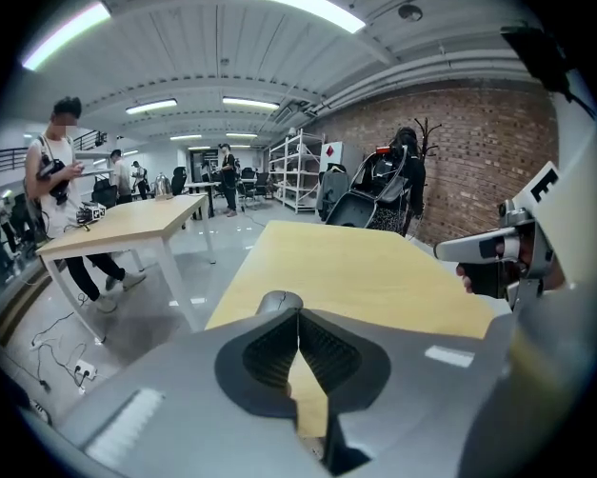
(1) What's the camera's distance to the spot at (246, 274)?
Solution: around 0.270 meters
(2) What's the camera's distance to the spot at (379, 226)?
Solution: around 0.903 meters
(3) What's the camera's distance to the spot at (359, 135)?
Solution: around 2.167 meters
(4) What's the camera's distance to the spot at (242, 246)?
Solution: around 1.844 meters
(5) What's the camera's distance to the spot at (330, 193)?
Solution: around 1.908 meters
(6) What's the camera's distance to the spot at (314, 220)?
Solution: around 3.094 meters
